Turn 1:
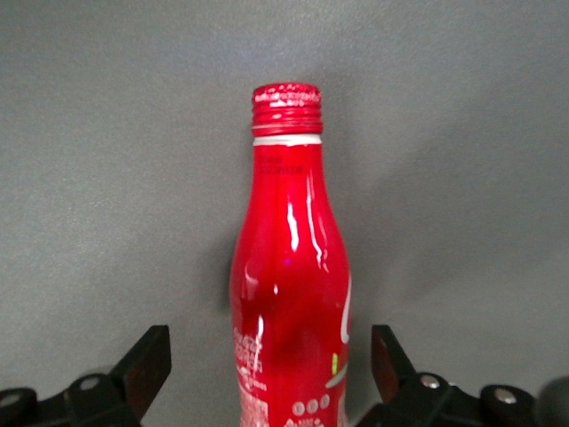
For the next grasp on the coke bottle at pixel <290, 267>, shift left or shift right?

Right.

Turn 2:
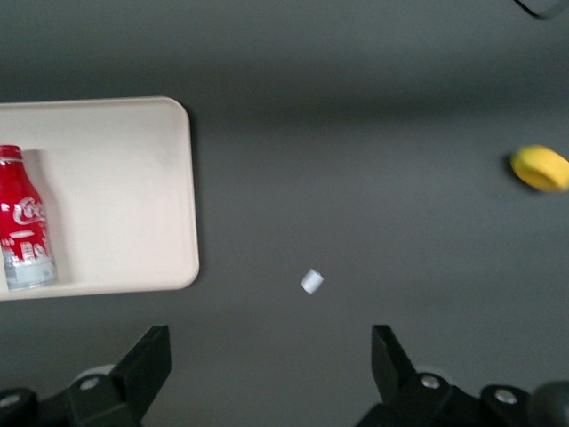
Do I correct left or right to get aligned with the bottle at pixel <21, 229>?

Left.

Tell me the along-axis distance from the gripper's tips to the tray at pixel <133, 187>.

34.1 cm.

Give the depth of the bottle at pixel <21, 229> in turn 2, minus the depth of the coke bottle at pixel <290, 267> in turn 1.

31.4 cm.

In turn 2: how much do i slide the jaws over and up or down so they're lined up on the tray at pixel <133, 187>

21.3 cm to the left; 4.8 cm up.

